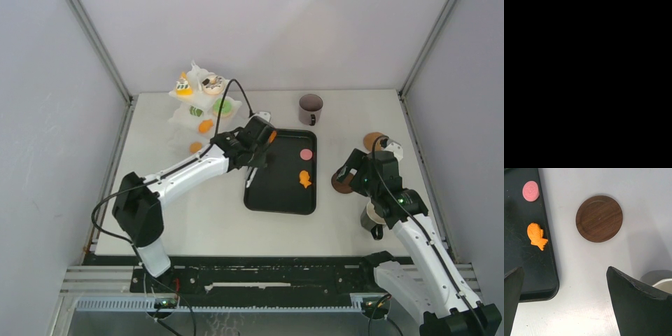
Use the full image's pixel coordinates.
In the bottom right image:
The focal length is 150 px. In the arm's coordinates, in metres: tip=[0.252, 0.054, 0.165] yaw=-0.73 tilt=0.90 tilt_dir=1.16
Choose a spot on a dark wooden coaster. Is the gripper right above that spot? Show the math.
Dark wooden coaster: pixel (599, 218)
Going straight down, the gripper lands at: (595, 256)
Gap right in the picture ~ 0.008 m
Gap up in the picture ~ 0.074 m
Picture right, in the arm's axes = (cos(yaw), sin(yaw)) = (cos(-0.73), sin(-0.73)) = (0.745, -0.667)
Picture up, in the arm's axes = (-sin(yaw), cos(yaw)) = (0.667, 0.745)
Move = gap right * picture right + gap up * picture up = 0.008 * (0.745, -0.667) + 0.074 * (0.667, 0.745) = (0.055, 0.050) m
Target = tip + move = (0.252, 0.054) + (0.055, 0.050) = (0.307, 0.104) m
Distance to move = sqrt(0.055**2 + 0.050**2) = 0.074 m
Lined up (within 0.02 m)? 0.074 >= 0.02, so no
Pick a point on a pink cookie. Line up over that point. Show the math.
Pink cookie: pixel (530, 190)
Going straight down, the gripper lands at: (595, 256)
Gap right in the picture ~ -0.146 m
Gap up in the picture ~ 0.145 m
Picture right, in the arm's axes = (cos(yaw), sin(yaw)) = (cos(-0.73), sin(-0.73)) = (0.745, -0.667)
Picture up, in the arm's axes = (-sin(yaw), cos(yaw)) = (0.667, 0.745)
Move = gap right * picture right + gap up * picture up = -0.146 * (0.745, -0.667) + 0.145 * (0.667, 0.745) = (-0.012, 0.205) m
Target = tip + move = (0.252, 0.054) + (-0.012, 0.205) = (0.240, 0.259) m
Distance to move = sqrt((-0.012)**2 + 0.205**2) = 0.205 m
Already lined up (within 0.02 m)? 0.205 >= 0.02, so no
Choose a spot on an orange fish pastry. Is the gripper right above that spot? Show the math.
Orange fish pastry: pixel (537, 235)
Going straight down, the gripper lands at: (595, 256)
Gap right in the picture ~ -0.124 m
Gap up in the picture ~ 0.044 m
Picture right, in the arm's axes = (cos(yaw), sin(yaw)) = (cos(-0.73), sin(-0.73)) = (0.745, -0.667)
Picture up, in the arm's axes = (-sin(yaw), cos(yaw)) = (0.667, 0.745)
Move = gap right * picture right + gap up * picture up = -0.124 * (0.745, -0.667) + 0.044 * (0.667, 0.745) = (-0.063, 0.115) m
Target = tip + move = (0.252, 0.054) + (-0.063, 0.115) = (0.189, 0.169) m
Distance to move = sqrt((-0.063)**2 + 0.115**2) = 0.131 m
Lined up (within 0.02 m)? 0.131 >= 0.02, so no
